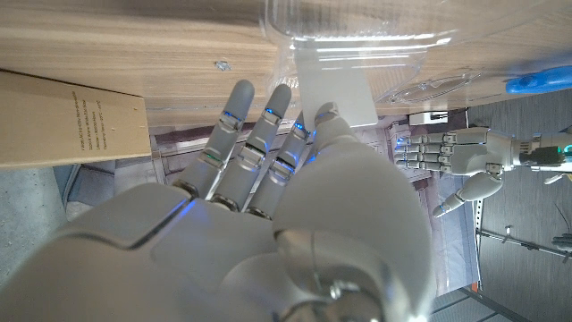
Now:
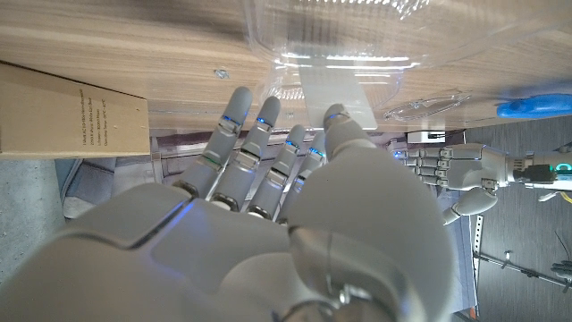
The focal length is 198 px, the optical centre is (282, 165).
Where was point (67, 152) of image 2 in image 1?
[65, 159]
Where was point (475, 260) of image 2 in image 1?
[477, 237]
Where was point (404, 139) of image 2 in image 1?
[406, 122]
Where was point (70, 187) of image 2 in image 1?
[71, 192]
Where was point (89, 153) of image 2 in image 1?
[88, 158]
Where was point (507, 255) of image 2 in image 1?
[507, 230]
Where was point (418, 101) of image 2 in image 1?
[426, 82]
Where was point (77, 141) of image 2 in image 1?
[75, 147]
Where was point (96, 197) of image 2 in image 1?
[99, 200]
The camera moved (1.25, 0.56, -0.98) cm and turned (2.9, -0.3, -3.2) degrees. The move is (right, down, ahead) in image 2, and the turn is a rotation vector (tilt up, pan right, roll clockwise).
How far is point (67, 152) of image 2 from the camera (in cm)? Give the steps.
Match in image 1: (65, 159)
Lens distortion: small
Corrected for the turn = (65, 159) rotated by (-2.9, 0.3, 3.2) degrees = (68, 157)
Parallax in y = 157 − 152 = 5 px, too small to triangulate
Estimated depth ≈ 23.6 cm
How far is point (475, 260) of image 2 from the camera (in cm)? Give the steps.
Match in image 1: (477, 237)
Lens distortion: small, but non-square pixels can throw off triangulation
Estimated depth ≈ 171.1 cm
